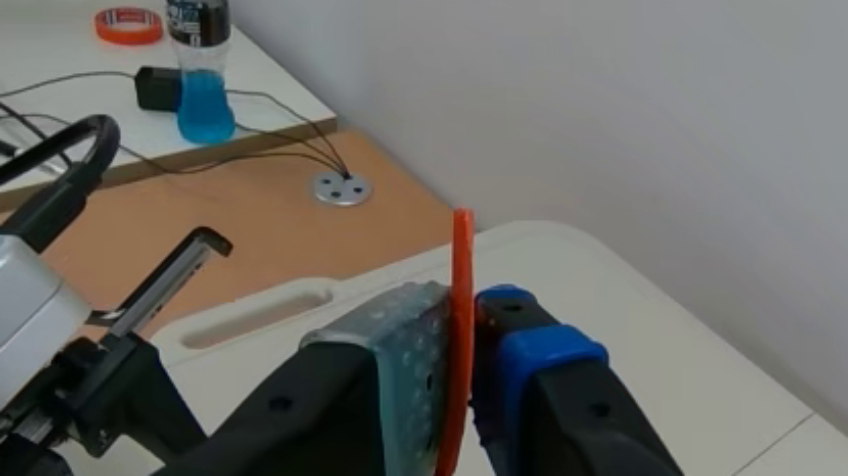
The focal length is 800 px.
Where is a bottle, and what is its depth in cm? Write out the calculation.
Location: (195, 1)
Endpoints: (177, 51), (228, 49)
Span in pixels = sqrt((228 - 177)^2 + (51 - 49)^2) = 51 px
True span: about 5.8 cm
Distance from the camera = focal length * true span / span in pixels = 800 * 5.8 / 51 = 91.0 cm
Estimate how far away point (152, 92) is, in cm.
102.1
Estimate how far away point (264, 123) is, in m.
1.065
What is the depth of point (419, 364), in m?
0.113
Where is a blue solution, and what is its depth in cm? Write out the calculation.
Location: (205, 117)
Endpoints: (206, 72), (206, 144)
Span in pixels = 144 - 72 = 72 px
True span: about 8.9 cm
Distance from the camera = focal length * true span / span in pixels = 800 * 8.9 / 72 = 98.9 cm
